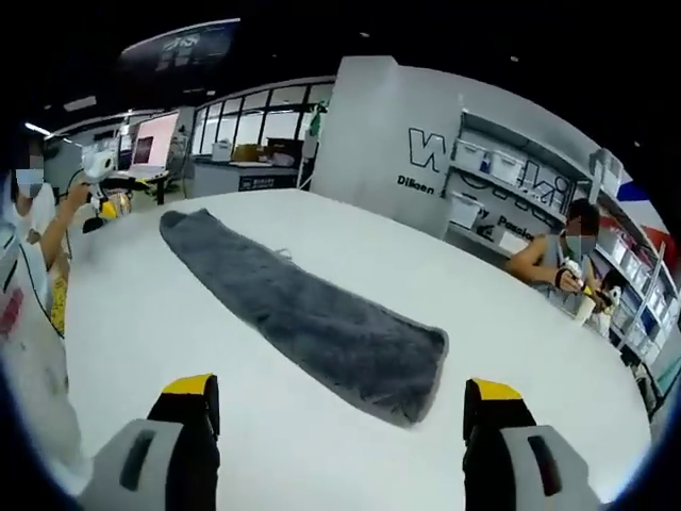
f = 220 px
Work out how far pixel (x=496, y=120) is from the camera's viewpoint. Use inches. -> 56.5 in
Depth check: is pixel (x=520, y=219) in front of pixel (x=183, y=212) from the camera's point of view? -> no
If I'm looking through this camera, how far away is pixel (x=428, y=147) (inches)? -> 93.3 in
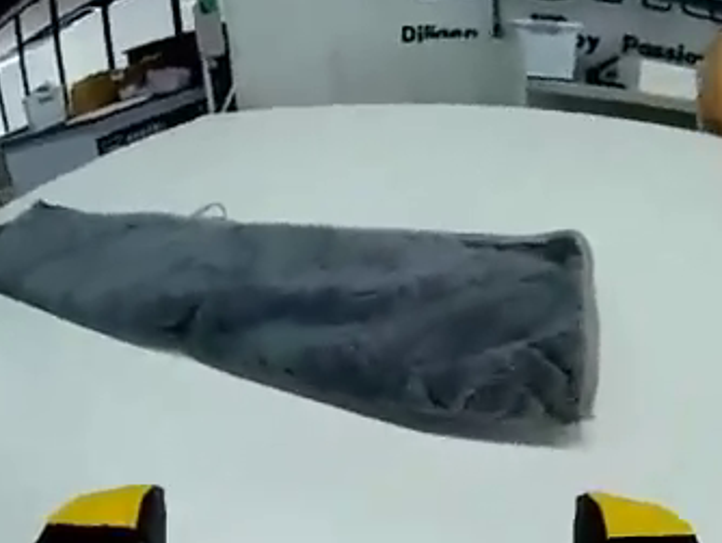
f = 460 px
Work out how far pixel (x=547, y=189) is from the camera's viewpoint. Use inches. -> 18.1 in
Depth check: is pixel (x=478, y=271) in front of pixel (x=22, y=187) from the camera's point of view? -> yes
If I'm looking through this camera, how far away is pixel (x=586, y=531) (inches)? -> 3.2 in
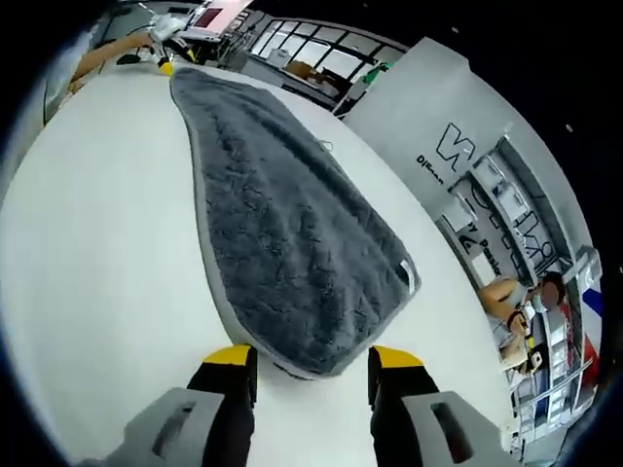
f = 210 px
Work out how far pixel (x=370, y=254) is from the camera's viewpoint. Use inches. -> 10.4 in
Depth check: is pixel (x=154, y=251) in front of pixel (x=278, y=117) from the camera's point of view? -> yes
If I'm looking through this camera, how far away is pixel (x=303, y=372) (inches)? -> 4.8 in
